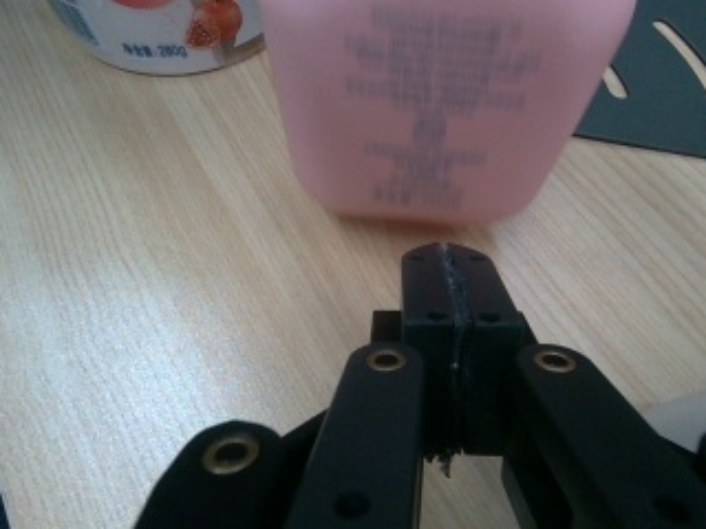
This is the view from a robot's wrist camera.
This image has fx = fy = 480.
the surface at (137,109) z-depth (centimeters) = 17.5
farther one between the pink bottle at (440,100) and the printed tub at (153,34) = printed tub
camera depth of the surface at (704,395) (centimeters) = 11.8
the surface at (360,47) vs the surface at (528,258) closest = surface at (360,47)
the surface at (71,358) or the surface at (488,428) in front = surface at (488,428)
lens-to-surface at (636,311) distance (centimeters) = 13.8
